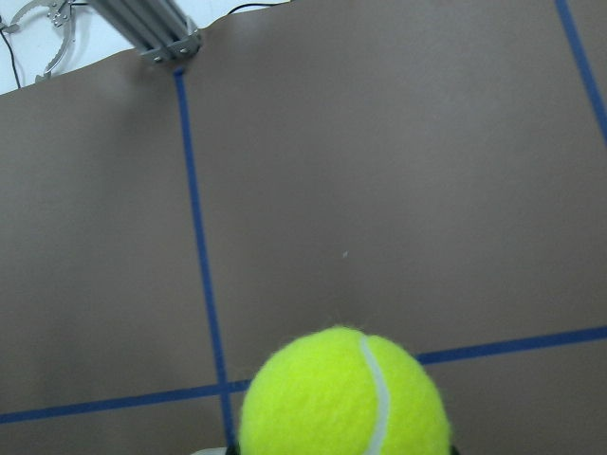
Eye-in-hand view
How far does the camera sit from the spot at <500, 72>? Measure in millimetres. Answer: Around 417 mm.
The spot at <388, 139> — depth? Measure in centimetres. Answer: Depth: 43.3 cm.
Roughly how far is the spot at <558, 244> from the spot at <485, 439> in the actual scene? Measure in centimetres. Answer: 17.7 cm
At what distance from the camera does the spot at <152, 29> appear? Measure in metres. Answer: I'd say 0.483 m.
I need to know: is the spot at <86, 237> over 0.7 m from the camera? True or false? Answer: false
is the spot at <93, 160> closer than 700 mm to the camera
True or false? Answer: true
